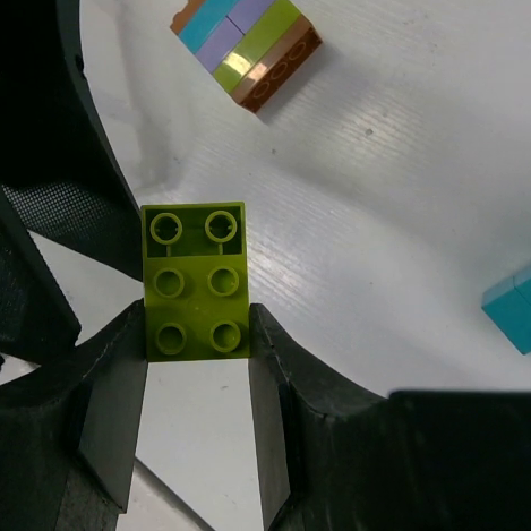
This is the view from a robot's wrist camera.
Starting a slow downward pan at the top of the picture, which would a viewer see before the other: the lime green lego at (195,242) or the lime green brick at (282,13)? the lime green brick
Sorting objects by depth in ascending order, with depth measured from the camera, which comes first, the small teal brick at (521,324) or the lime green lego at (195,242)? the lime green lego
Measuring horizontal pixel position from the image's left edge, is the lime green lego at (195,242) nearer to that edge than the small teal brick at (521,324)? yes
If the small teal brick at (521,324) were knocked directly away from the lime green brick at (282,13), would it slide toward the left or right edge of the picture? right
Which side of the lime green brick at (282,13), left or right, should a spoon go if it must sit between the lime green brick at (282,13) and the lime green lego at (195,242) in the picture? left
